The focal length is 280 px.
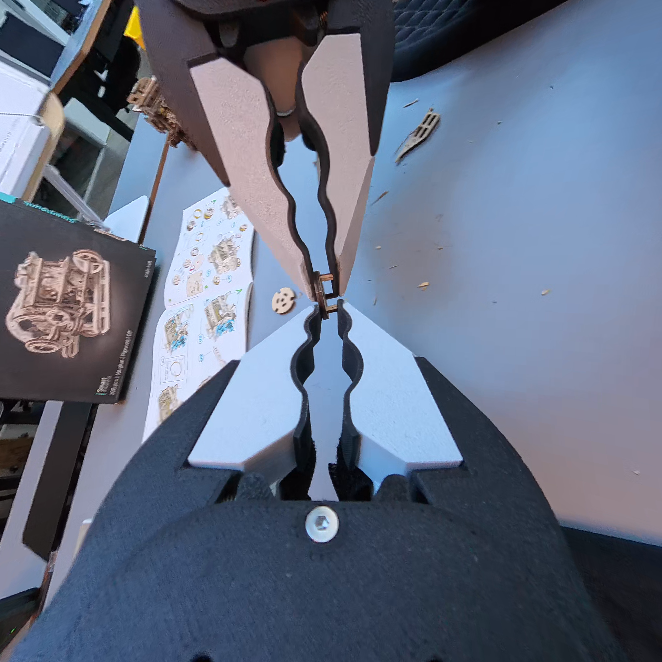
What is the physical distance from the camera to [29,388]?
27.2cm

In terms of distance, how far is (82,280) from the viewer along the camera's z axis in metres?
0.31

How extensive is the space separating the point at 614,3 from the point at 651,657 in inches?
13.17

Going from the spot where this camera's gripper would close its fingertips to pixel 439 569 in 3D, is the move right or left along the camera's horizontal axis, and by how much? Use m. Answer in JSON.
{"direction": "right", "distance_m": 0.018}

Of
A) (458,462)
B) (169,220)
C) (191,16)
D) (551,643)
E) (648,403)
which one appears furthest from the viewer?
(169,220)

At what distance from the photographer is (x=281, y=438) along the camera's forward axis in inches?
2.72

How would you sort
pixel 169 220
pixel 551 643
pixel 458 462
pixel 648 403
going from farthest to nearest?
pixel 169 220
pixel 648 403
pixel 458 462
pixel 551 643

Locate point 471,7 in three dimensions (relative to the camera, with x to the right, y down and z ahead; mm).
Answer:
(105, -242, 207)

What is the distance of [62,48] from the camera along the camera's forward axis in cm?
207.3

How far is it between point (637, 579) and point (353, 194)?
18.1cm

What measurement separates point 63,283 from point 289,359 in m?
0.35

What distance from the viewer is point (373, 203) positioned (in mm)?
228

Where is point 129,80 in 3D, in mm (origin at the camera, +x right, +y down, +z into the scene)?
(-1547, -1920, 2128)

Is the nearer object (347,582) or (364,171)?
(347,582)

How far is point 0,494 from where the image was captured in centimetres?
200.8

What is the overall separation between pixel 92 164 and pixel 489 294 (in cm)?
510.3

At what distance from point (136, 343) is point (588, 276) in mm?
438

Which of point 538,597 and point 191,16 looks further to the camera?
point 191,16

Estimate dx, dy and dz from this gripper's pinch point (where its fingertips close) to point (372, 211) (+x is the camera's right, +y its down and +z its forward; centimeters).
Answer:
(3.4, -8.4, 7.4)

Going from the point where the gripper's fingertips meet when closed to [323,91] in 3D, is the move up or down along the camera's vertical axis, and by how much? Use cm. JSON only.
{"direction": "up", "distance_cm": 8.0}

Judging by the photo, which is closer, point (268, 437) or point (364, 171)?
point (268, 437)

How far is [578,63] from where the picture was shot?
0.18m

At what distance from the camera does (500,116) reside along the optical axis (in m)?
0.19

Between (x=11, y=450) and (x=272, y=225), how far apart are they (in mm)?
2878

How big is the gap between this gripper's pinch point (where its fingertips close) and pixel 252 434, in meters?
0.09

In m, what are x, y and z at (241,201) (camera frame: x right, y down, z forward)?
(-0.039, -0.057, 0.122)

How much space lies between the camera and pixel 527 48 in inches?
7.77
